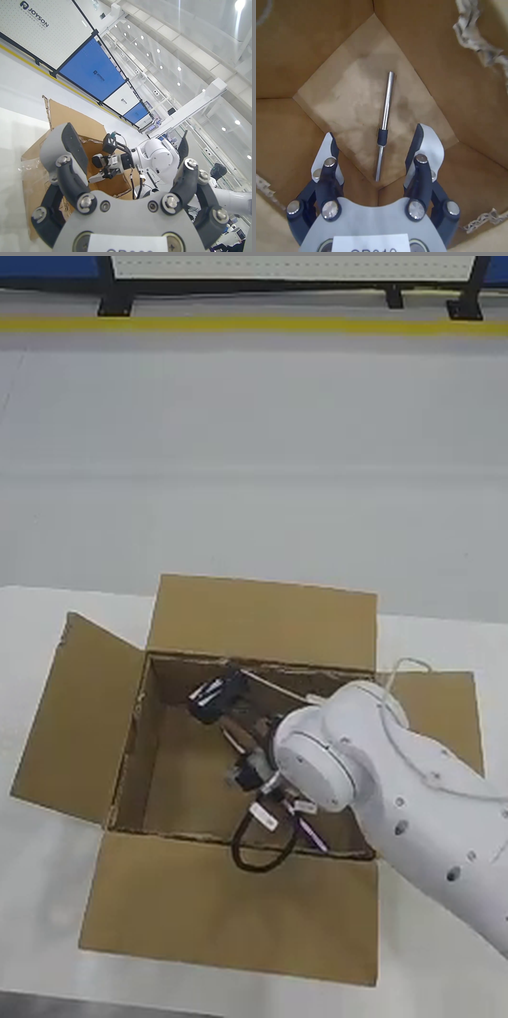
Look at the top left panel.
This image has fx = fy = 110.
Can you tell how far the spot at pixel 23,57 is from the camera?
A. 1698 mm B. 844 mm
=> A
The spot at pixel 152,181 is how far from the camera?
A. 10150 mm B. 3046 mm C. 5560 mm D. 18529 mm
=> B
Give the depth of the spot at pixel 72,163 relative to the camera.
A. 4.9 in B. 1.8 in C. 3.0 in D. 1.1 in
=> C
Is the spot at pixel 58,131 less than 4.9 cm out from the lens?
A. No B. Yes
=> A
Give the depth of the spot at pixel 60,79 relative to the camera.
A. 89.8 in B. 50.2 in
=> A
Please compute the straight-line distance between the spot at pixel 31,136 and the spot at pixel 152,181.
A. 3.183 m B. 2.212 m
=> A
